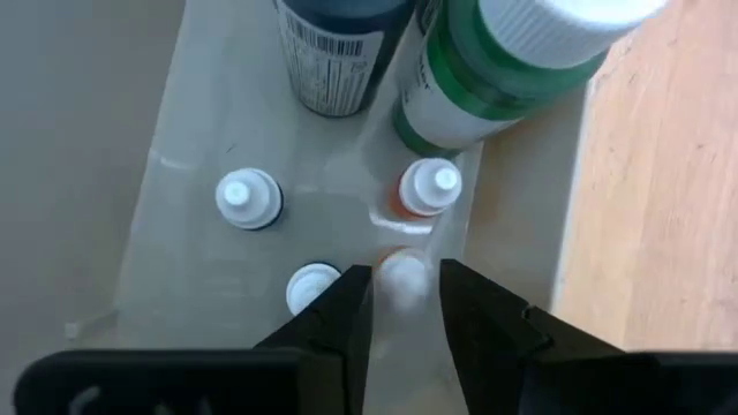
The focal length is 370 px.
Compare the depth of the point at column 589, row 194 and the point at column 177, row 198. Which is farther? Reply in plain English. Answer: The point at column 589, row 194, by depth.
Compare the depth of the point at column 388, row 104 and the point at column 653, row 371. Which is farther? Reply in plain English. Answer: The point at column 388, row 104, by depth.
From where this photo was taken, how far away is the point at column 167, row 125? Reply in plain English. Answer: 13.8 cm or so.
